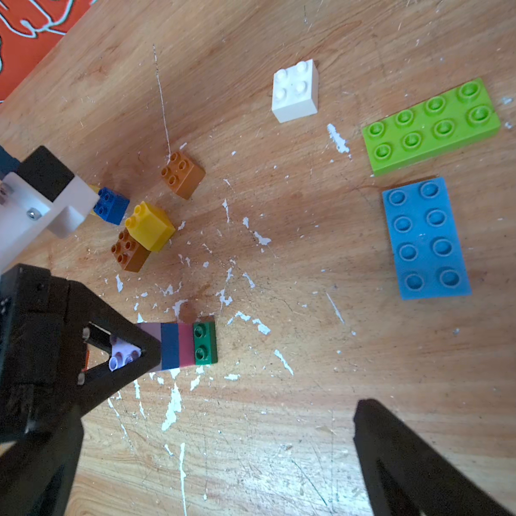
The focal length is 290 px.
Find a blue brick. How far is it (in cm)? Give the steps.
Pixel: (430, 267)
Endpoints: (411, 184), (437, 297)
Size in pixels = sqrt((437 - 411)^2 + (297 - 184)^2) = 116 px
Actual size ≈ 6.4 cm
Depth = focal length * actual size / size in pixels = 290 * 6.4 / 116 = 16.0 cm
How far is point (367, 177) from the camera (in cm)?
20.1
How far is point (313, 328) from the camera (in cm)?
20.2
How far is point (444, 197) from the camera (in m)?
0.167
